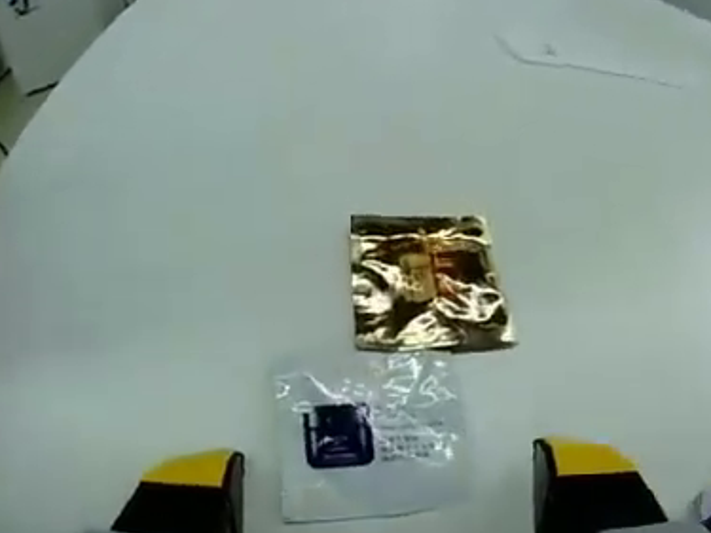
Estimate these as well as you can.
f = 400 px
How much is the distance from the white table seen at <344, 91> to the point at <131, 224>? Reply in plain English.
My estimate is 15.7cm.

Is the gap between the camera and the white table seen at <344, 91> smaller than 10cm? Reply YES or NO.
NO

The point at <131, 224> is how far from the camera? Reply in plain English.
That's 18.5cm.

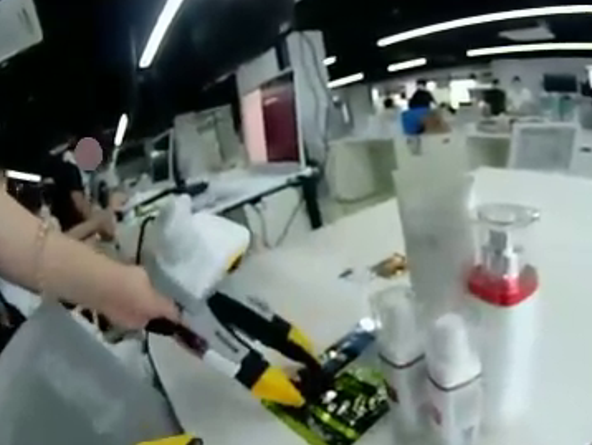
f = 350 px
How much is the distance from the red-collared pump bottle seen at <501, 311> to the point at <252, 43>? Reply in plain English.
My estimate is 73.1cm.

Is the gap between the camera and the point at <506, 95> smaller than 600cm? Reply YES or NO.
YES

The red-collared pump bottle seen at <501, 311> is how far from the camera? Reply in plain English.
That's 16.3cm.

